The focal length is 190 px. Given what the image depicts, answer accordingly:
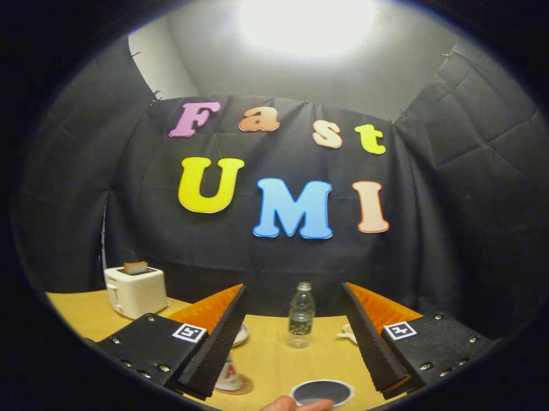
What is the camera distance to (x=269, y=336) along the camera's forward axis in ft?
1.285

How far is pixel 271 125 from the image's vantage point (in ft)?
3.289

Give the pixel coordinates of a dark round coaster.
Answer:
(322, 392)

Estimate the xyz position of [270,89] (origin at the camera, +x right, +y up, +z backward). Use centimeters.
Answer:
(-7.0, 108.5, -125.9)

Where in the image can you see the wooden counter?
(274, 359)

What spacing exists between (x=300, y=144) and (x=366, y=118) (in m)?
0.599

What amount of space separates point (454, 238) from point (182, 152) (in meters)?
1.451

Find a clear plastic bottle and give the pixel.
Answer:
[301,315]

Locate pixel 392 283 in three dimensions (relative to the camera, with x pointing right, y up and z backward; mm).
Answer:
(563, -441, -708)

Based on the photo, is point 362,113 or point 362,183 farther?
point 362,113

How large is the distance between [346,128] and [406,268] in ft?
3.287

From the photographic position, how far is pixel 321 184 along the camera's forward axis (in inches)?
34.68

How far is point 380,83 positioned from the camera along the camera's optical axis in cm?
109.7

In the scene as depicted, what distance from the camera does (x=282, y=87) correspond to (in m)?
1.235

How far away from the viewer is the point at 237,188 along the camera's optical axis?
848 mm

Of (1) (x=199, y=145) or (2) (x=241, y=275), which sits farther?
(1) (x=199, y=145)

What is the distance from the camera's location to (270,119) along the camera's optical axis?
102.2 cm

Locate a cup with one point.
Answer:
[229, 377]

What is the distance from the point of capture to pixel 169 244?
0.728 meters

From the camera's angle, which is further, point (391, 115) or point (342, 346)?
point (391, 115)

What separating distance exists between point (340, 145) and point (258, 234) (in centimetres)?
72.4
